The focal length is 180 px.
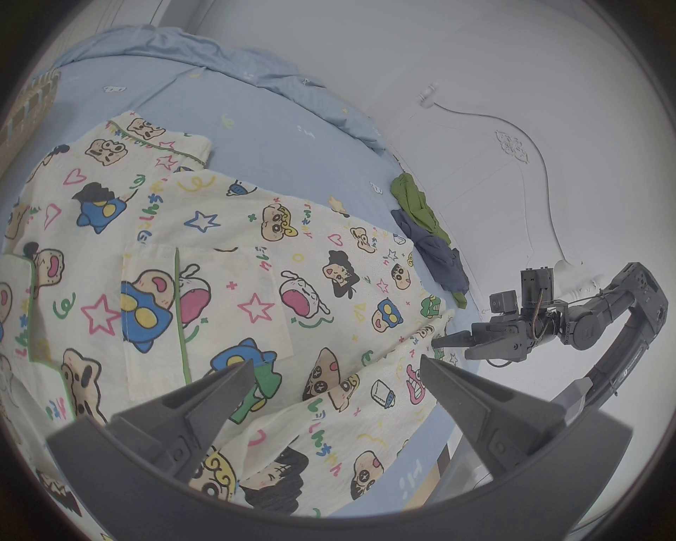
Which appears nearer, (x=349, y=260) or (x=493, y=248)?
(x=349, y=260)

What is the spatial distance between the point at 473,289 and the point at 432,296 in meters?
0.610

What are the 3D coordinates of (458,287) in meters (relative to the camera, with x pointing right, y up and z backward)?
(0.347, -0.048, -0.468)

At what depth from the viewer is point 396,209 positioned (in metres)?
0.498

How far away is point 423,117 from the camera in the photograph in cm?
86.9

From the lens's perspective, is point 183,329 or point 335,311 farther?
point 335,311

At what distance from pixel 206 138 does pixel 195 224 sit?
12.6 centimetres

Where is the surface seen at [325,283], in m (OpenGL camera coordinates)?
(-0.013, -0.013, -0.190)

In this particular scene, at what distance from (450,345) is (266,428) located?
28.0cm

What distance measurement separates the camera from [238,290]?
130mm

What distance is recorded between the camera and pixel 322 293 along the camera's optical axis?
0.182 meters

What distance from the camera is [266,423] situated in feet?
0.257

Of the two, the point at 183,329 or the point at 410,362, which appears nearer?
the point at 183,329

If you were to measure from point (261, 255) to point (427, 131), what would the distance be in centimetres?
123.5

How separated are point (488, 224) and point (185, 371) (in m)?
1.000

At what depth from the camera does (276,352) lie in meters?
0.123

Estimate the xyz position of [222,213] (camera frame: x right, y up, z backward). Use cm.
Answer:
(-10.1, 5.1, -14.1)

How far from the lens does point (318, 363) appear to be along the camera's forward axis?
141 mm

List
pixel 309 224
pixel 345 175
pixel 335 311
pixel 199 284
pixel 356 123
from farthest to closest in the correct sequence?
pixel 356 123, pixel 345 175, pixel 309 224, pixel 335 311, pixel 199 284

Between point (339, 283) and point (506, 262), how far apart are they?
0.827m

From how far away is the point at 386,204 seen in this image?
0.459 meters

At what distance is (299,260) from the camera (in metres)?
0.185

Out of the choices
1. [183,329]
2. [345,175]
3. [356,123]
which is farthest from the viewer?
[356,123]
